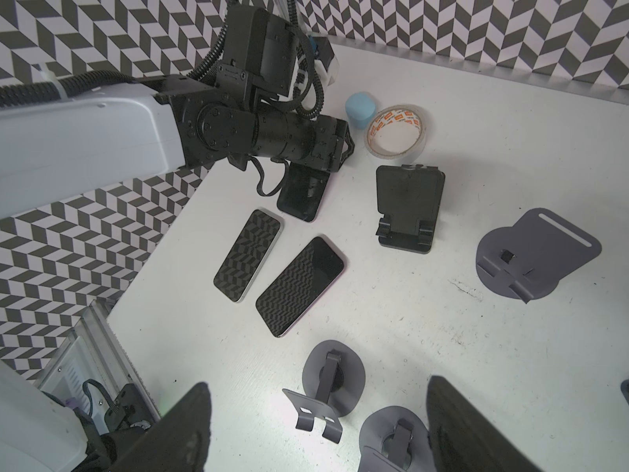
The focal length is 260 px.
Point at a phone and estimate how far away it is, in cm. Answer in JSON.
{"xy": [300, 194], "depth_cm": 43.0}
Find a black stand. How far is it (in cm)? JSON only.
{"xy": [409, 205], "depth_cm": 31.1}
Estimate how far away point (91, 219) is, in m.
0.50
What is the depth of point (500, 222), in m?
0.33
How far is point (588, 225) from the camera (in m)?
0.30
